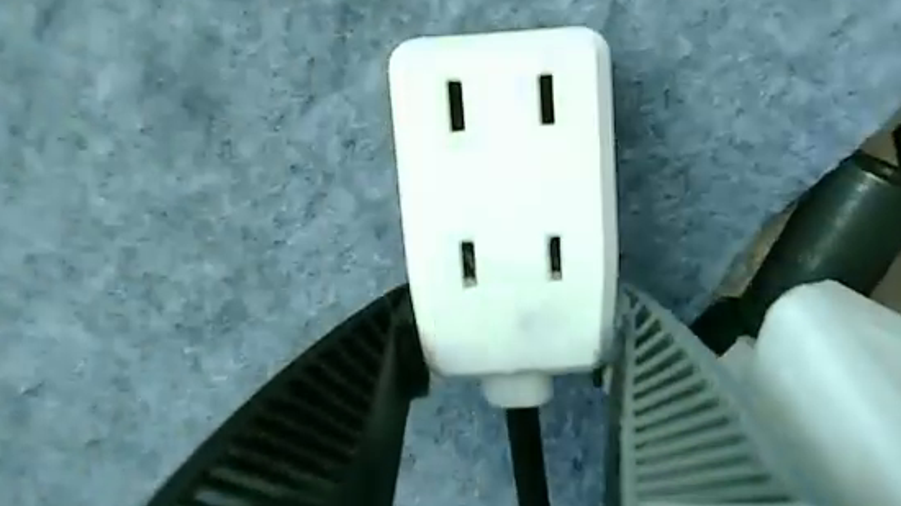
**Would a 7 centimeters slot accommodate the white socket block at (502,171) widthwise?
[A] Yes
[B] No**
[A]

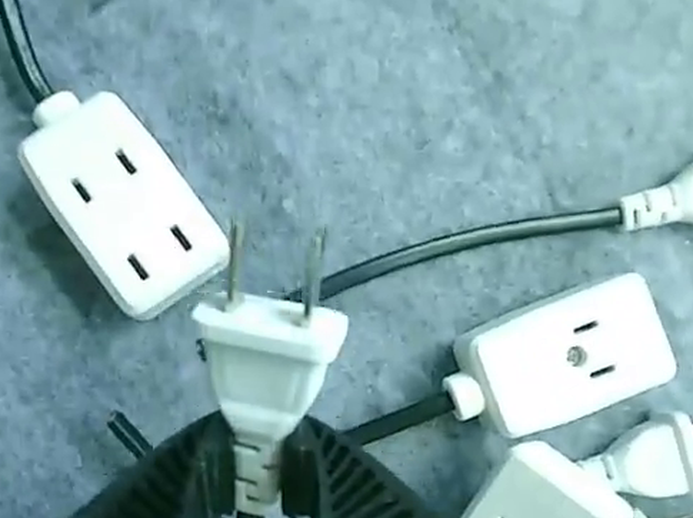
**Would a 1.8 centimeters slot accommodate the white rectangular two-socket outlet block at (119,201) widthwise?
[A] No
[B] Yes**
[A]

